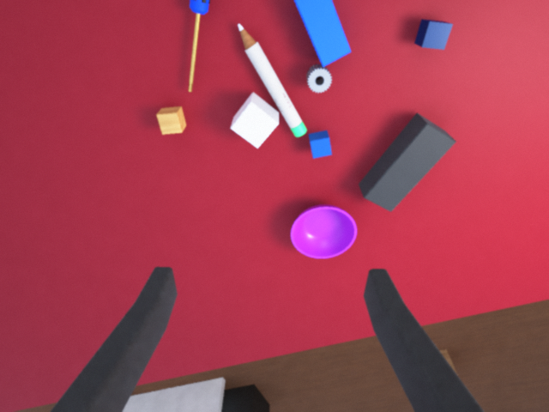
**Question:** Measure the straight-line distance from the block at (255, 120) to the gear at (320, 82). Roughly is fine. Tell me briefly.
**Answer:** Roughly 0.08 m in a straight line.

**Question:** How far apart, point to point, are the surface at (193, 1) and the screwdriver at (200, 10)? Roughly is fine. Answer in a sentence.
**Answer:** It comes to 0.01 m.

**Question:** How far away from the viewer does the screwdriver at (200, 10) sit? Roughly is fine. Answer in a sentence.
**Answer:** It's roughly 0.32 m from the lens.

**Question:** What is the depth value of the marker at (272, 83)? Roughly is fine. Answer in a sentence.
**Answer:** The marker at (272, 83) sits about 0.36 m away.

